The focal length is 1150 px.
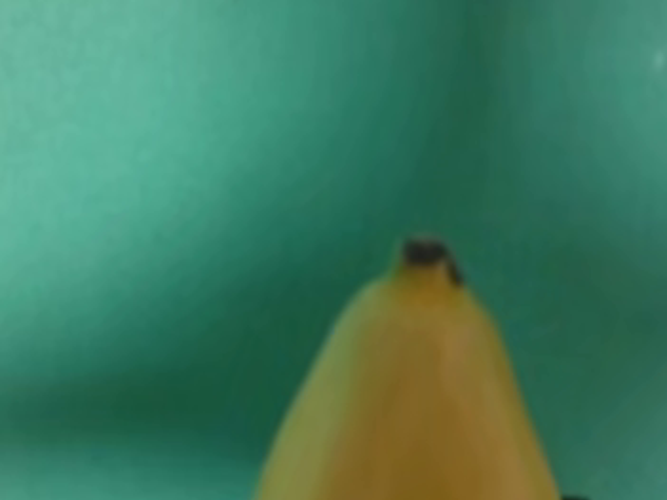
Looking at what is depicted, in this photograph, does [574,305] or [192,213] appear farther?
[574,305]

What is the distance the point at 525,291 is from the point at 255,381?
1.90 inches

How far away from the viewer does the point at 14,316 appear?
0.560ft

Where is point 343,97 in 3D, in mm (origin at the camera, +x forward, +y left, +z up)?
(174, -1, 23)

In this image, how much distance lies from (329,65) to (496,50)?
27 mm

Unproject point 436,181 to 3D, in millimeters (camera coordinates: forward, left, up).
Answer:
(183, -16, 11)

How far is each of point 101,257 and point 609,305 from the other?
88mm

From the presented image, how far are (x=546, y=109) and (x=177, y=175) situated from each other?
0.059 meters

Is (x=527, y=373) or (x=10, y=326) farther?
(x=527, y=373)

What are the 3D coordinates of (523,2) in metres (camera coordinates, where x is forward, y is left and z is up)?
(0.176, -0.029, 0.037)

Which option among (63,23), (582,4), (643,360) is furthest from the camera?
(643,360)

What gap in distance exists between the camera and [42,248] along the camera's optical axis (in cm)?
16.8

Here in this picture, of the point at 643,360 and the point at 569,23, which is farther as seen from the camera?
the point at 643,360

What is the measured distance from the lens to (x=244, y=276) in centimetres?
17.9

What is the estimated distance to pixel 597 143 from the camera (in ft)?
0.621

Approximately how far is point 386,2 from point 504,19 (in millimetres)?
19

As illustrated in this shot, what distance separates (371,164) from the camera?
0.586ft

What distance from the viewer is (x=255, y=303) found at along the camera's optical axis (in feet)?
0.596

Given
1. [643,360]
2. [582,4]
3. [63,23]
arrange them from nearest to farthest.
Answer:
[63,23], [582,4], [643,360]

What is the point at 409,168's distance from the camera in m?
0.181

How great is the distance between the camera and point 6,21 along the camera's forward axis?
15.6cm

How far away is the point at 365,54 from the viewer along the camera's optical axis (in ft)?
0.564
